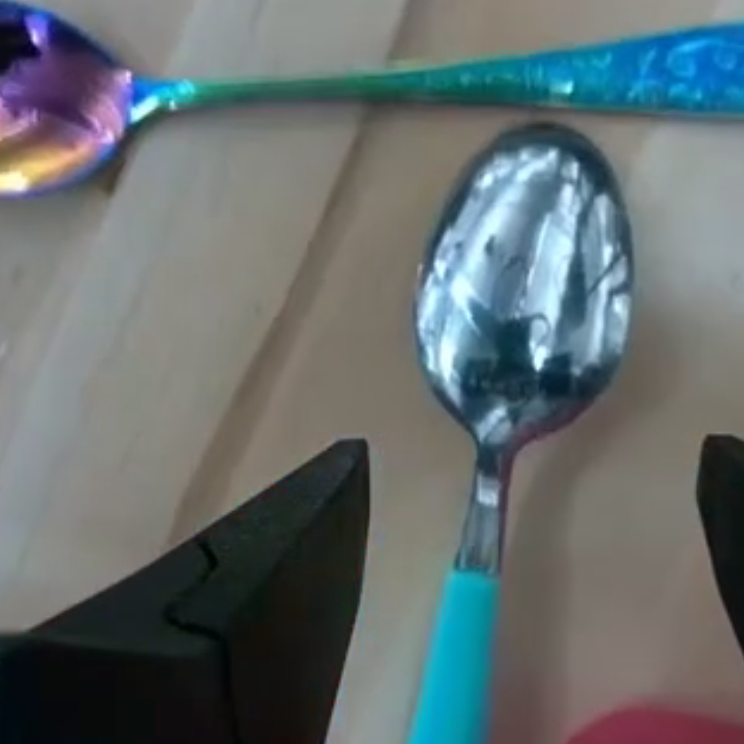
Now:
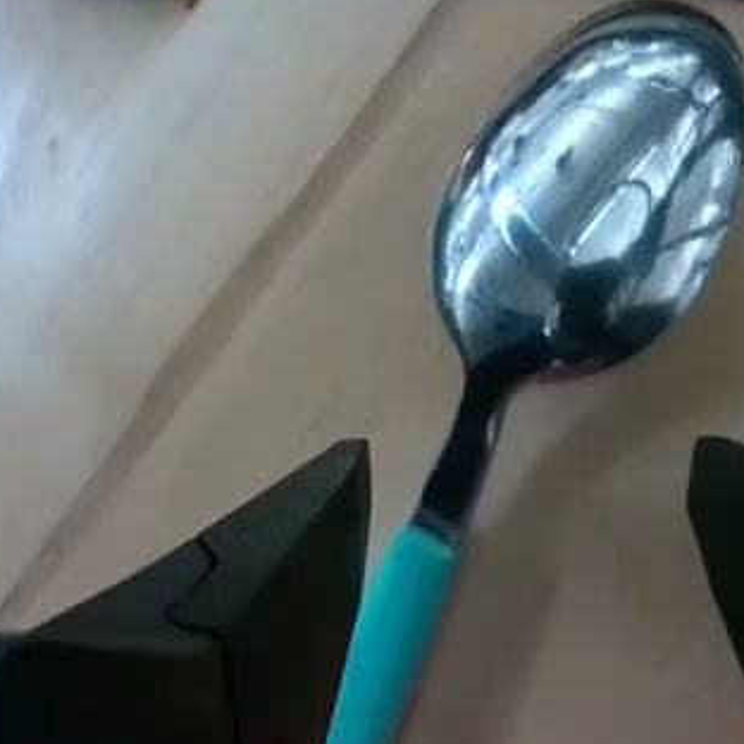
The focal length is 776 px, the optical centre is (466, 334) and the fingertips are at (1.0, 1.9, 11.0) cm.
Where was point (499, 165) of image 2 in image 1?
[447, 263]
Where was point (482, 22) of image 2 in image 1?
[393, 161]
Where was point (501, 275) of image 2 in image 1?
[476, 350]
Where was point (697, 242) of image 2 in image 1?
[609, 291]
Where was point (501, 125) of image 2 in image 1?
[437, 235]
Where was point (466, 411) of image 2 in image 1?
[479, 470]
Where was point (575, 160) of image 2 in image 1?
[498, 244]
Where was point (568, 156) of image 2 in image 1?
[492, 241]
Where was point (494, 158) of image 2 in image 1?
[442, 259]
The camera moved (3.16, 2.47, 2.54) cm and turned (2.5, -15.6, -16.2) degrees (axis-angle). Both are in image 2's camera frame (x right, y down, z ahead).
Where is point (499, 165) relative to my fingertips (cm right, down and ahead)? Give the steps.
In image 1: (447, 263)
Lens distortion: small
Without the rotation = (447, 263) rotated by (-2.5, 15.6, 16.2) degrees = (676, 323)
Disparity in x = 676 - 499 = 177 px
Pixels from centre = 676 - 466 = 210 px
Depth = (focal length * move right - pixels from centre * move ahead) / disparity = (776 * 3.16 - 210 * 2.54) / 177 = (2452.16 - 533.4) / 177 = 1918.76 / 177 = 10.8 cm
Right of the camera = (x - centre x) * depth / focal length = (499 - 466) * 10.8 / 776 = 0.5 cm
Down from the camera = (y - centre y) * depth / focal length = (165 - 334) * 10.8 / 776 = -2.4 cm
Offset = (right, down, depth) - fingertips = (0.5, -2.4, 10.8) - (1.0, 1.9, 11.0) = (-0.5, -4.3, -0.2) cm
Between the fingers? no
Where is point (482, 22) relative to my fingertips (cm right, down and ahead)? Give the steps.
In image 1: (393, 161)
Lens distortion: small
Without the rotation = (393, 161) rotated by (-2.5, 15.6, 16.2) degrees = (650, 209)
Disparity in y = 209 - 22 = 187 px
Pixels from centre = 209 - 334 = -125 px
Depth = (focal length * move down - pixels from centre * move ahead) / disparity = (776 * 2.47 - (-125) * 2.54) / 187 = (1916.72 - (-317.5)) / 187 = 2234.22 / 187 = 11.9 cm
Right of the camera = (x - centre x) * depth / focal length = (482 - 466) * 11.9 / 776 = 0.2 cm
Down from the camera = (y - centre y) * depth / focal length = (22 - 334) * 11.9 / 776 = -4.8 cm
Offset = (right, down, depth) - fingertips = (0.2, -4.8, 11.9) - (1.0, 1.9, 11.0) = (-0.8, -6.7, 0.9) cm
Between the fingers? no
